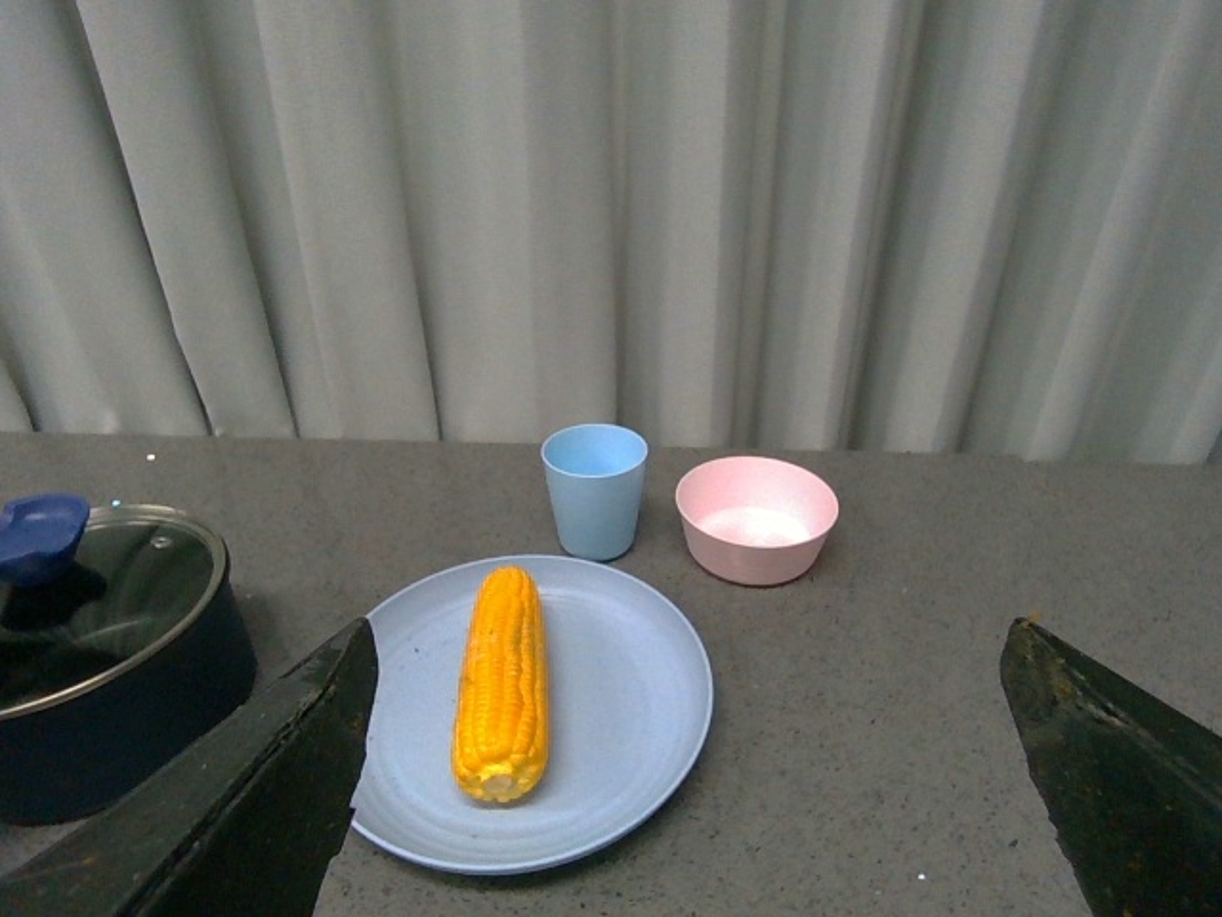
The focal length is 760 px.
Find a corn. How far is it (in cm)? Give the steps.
Pixel: (501, 677)
Edges: (459, 685), (547, 685)
Span in the image = 547 − 459 = 88 px
Actual span ≈ 4.7 cm
Depth = focal length × actual span ÷ span in the image = 760 × 4.7 ÷ 88 = 40.6 cm
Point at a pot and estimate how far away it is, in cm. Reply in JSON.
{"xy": [115, 698], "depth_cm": 36.8}
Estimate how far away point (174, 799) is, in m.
0.07
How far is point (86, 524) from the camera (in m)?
0.47
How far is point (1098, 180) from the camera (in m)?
0.60
